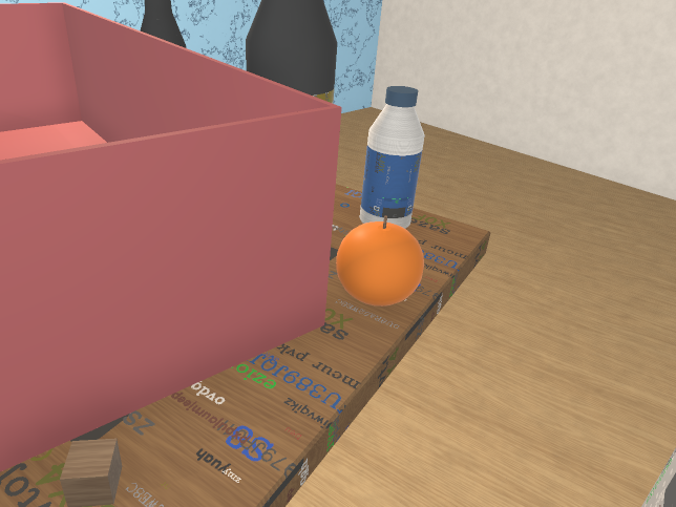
<question>depth of the bottle @ x=393, y=160
[cm] Digits only.</question>
<answer>50.7</answer>
<question>depth of the spot at x=117, y=292
[cm] Digits only.</question>
<answer>27.3</answer>
<question>depth of the cube @ x=91, y=472
[cm] Digits only.</question>
<answer>25.5</answer>
<question>depth of the spot at x=321, y=120
[cm] Digits only.</question>
<answer>31.3</answer>
